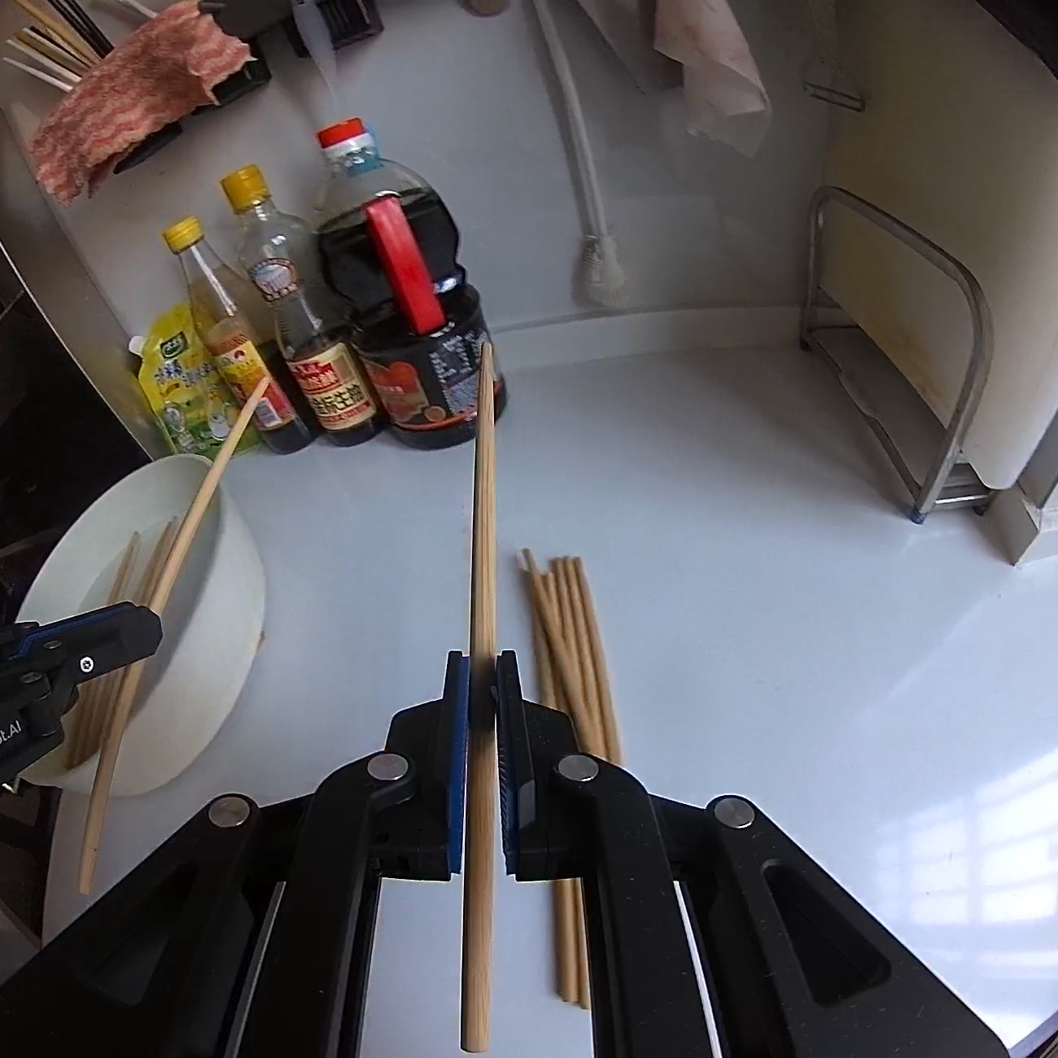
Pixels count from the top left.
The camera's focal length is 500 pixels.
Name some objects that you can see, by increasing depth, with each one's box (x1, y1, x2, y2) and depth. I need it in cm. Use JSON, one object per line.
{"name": "glass bottle yellow cap", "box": [221, 164, 270, 212], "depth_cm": 25.3}
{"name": "white bowl", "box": [18, 455, 265, 796], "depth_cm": 25.7}
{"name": "glass bottle yellow cap", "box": [162, 216, 203, 253], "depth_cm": 28.1}
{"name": "yellow green pouch", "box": [138, 304, 259, 458], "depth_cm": 45.2}

